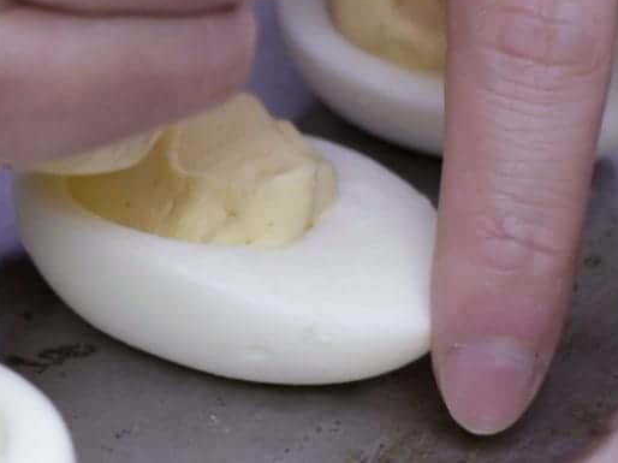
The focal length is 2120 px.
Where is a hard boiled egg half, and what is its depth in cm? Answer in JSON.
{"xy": [238, 250], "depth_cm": 26.9}
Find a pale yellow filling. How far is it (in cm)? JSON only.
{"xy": [218, 182], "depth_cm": 27.3}
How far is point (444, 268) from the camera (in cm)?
26.7
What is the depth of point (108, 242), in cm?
26.8
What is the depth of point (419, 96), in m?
0.311
